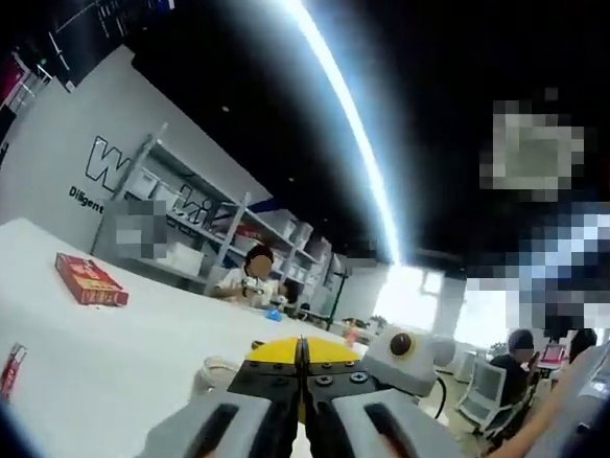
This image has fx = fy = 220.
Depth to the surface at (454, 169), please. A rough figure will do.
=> 1.95 m
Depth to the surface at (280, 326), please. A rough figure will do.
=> 1.39 m
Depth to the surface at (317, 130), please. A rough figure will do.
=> 2.30 m
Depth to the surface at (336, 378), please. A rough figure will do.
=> 0.07 m
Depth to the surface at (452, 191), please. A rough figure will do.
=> 2.27 m
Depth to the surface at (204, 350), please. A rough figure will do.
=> 0.53 m
